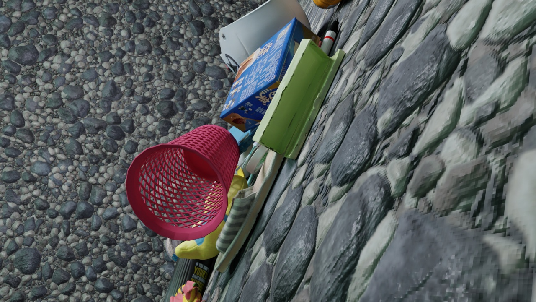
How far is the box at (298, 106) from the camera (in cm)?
62.5
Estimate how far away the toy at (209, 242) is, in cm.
84.7
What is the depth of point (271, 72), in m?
0.732
